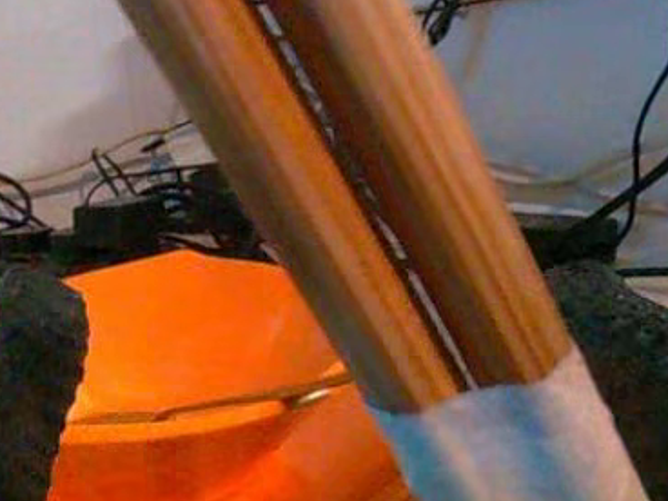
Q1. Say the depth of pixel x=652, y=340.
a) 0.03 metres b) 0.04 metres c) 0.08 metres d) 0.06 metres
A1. c

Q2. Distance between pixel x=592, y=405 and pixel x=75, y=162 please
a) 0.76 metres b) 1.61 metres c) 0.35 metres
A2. a

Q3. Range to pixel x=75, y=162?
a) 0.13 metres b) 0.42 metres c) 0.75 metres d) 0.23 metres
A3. c

